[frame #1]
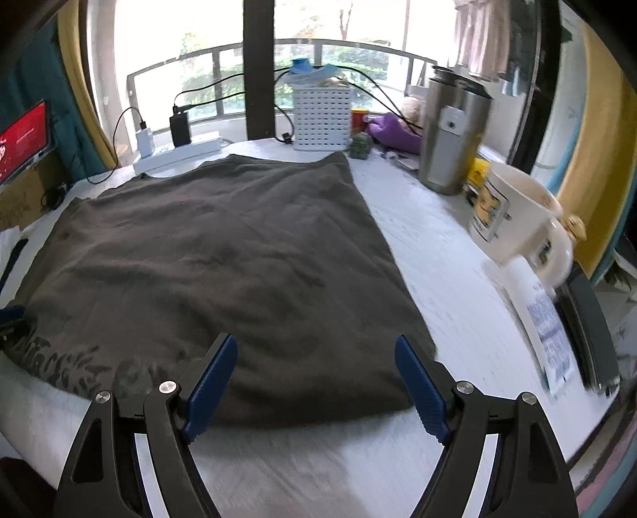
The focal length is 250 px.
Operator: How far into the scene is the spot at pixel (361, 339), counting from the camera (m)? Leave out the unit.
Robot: 0.142
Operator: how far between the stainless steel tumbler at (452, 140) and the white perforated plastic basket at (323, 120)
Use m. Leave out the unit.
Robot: 0.209
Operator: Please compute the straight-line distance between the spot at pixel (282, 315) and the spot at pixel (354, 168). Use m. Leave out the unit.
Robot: 0.260
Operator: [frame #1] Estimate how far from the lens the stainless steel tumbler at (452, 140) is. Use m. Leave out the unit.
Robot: 0.219
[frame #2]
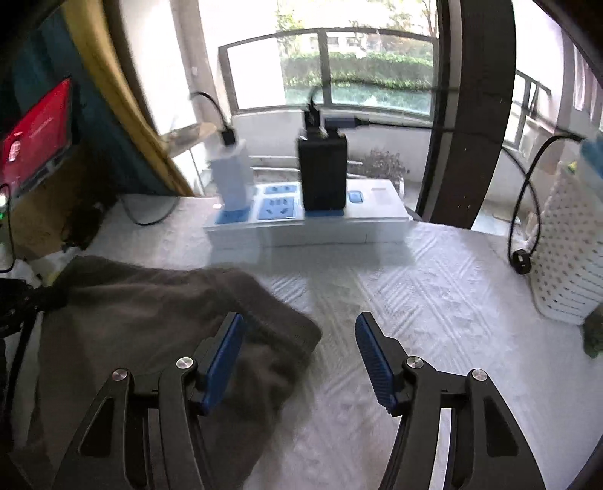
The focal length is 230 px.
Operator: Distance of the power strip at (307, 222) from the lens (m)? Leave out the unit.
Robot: 0.188
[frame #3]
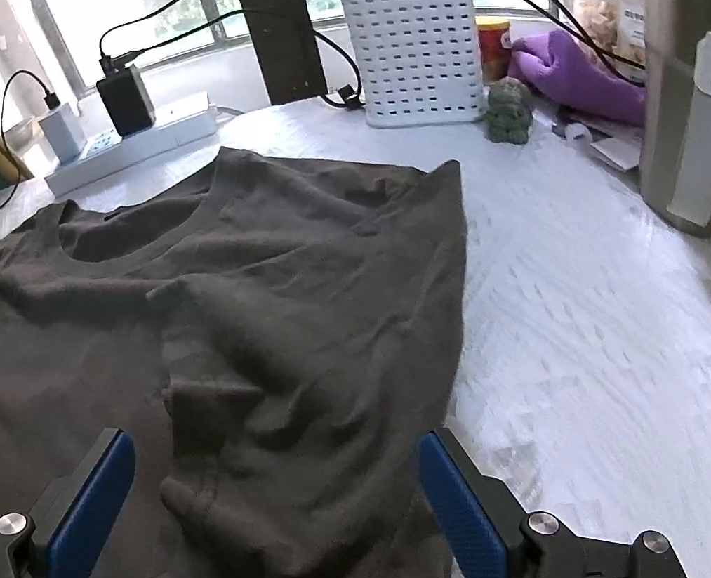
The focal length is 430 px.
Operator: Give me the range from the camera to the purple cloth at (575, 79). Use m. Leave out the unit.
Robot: 0.256
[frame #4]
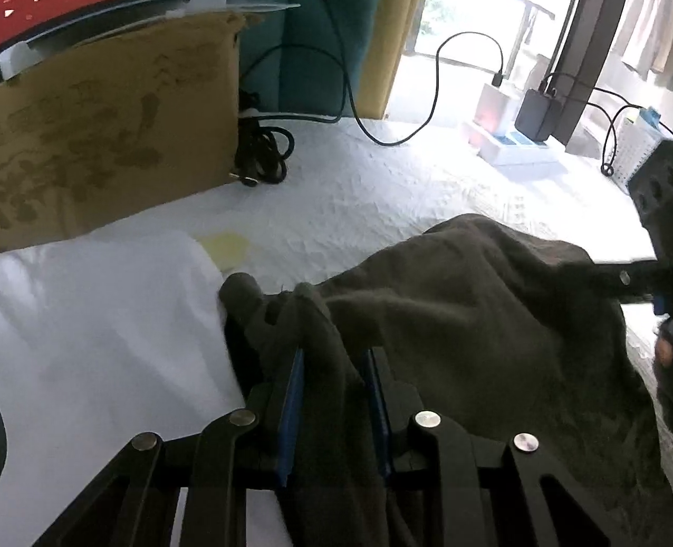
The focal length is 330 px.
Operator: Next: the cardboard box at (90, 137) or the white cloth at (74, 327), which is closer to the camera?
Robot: white cloth
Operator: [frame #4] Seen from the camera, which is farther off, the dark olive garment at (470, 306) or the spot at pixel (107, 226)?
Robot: spot at pixel (107, 226)
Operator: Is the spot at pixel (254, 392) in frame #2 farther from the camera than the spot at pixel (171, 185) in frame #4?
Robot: no
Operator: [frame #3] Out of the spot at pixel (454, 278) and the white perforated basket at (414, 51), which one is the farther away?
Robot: white perforated basket at (414, 51)
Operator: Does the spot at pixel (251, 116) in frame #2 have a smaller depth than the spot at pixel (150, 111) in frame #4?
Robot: no
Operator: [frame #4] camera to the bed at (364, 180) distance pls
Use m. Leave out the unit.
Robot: 0.264
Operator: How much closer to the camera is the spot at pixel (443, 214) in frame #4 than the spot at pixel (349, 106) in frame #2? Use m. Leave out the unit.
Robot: 1.076
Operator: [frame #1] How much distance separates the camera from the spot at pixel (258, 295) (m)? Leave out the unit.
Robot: 0.162
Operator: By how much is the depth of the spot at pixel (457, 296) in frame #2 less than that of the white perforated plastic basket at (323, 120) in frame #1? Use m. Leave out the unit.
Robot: 0.185
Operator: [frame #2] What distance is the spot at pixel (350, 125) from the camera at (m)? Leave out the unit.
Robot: 0.144
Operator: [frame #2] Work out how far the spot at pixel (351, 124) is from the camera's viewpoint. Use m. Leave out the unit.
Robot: 0.144
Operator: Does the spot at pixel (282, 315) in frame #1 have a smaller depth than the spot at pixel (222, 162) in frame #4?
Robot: yes
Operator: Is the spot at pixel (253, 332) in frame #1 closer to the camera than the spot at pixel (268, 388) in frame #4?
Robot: no
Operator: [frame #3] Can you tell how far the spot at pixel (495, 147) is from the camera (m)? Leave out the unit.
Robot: 0.283
